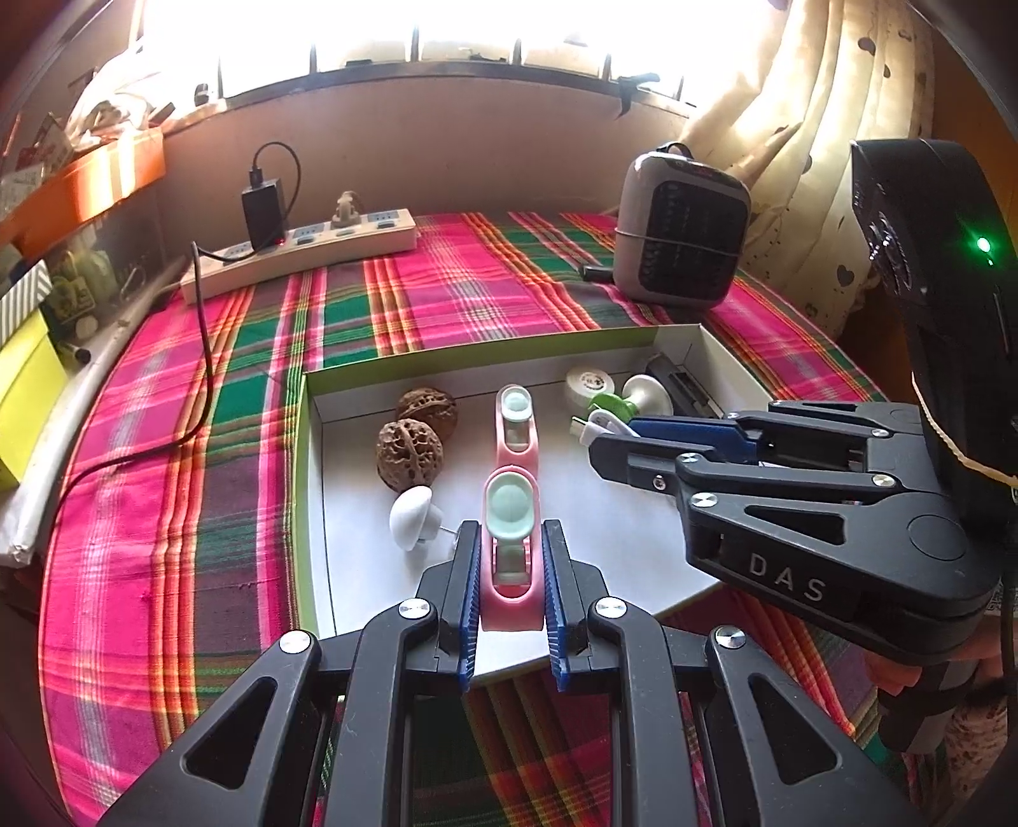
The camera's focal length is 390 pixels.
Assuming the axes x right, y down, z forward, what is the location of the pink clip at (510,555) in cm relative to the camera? (0.1, 3.4, 10.6)
